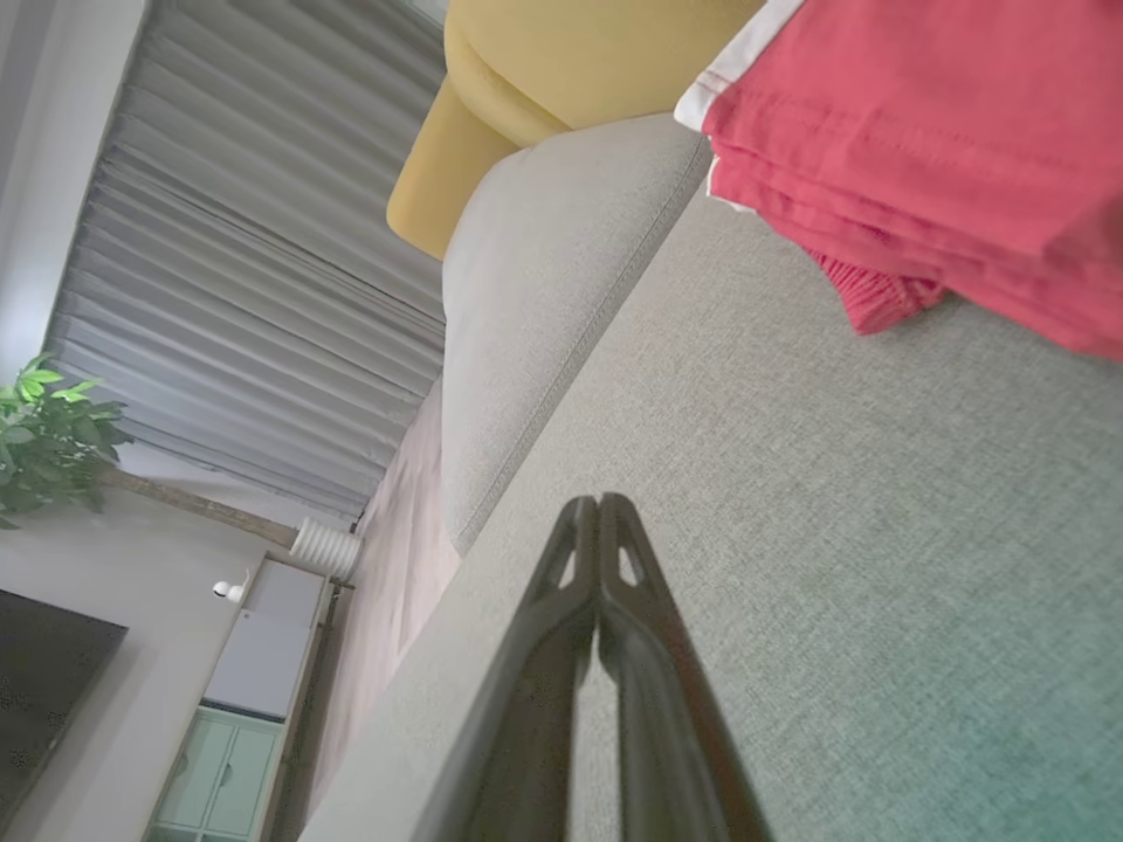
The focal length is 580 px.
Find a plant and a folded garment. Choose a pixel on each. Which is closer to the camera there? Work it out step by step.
Plant: at (36, 440), depth ~ 265.4 cm
Folded garment: at (1024, 153), depth ~ 10.4 cm
Depths: 10.4 < 265.4
Answer: folded garment
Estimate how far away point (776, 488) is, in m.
0.181
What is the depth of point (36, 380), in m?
2.786
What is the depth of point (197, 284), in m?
3.265
